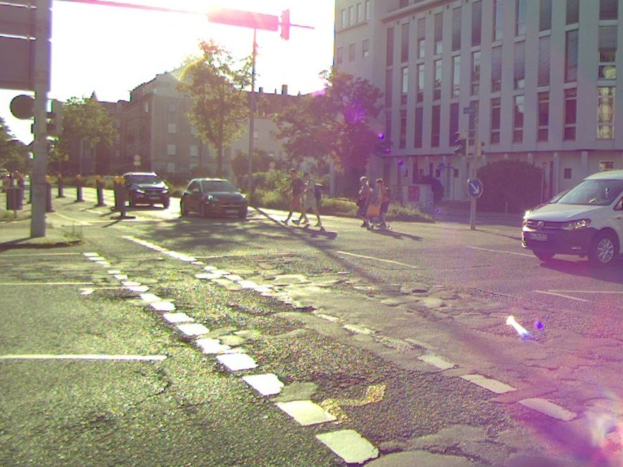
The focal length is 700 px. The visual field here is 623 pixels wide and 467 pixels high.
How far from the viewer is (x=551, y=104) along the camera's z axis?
43.0 m

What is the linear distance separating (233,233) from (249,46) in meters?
24.6

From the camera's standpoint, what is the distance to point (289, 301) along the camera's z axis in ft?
27.2

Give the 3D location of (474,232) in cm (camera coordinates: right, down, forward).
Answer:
(450, -3, 1878)

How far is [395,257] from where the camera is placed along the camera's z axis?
12430mm

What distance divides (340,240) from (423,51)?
143 ft

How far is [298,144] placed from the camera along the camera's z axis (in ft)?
185

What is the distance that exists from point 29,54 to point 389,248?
32.9 ft

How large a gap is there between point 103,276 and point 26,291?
54.6 inches

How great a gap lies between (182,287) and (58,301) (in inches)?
61.0

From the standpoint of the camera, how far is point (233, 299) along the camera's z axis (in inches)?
329

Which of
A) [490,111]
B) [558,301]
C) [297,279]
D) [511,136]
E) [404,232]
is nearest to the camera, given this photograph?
[558,301]

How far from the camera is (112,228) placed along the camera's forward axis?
1907 cm

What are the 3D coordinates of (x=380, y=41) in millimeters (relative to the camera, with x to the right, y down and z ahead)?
(6212, -16576, 61545)

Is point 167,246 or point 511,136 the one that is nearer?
point 167,246

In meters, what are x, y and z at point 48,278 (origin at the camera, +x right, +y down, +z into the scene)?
(-3.43, 0.55, 10.00)

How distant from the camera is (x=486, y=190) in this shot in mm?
43731

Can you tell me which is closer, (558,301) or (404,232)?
(558,301)

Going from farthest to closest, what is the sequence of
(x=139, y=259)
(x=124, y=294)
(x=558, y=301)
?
(x=139, y=259) → (x=124, y=294) → (x=558, y=301)

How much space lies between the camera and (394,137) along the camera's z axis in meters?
59.8

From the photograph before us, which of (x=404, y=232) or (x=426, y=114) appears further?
(x=426, y=114)

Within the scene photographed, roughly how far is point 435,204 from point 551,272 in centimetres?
3471

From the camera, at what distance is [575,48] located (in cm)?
4107
